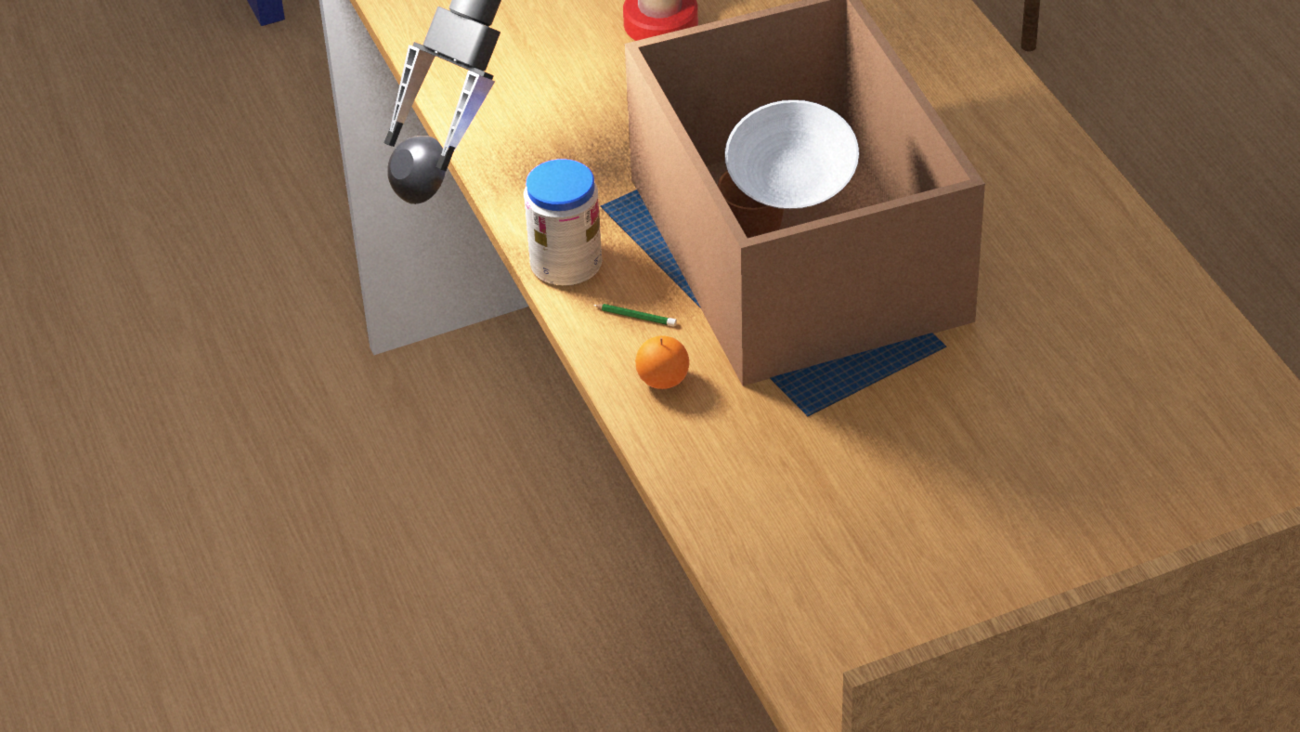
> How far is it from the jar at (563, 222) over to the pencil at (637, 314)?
0.14 m
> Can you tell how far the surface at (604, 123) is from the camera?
3.58 m
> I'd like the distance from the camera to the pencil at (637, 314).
3.31 m
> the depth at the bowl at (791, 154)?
3.28 m
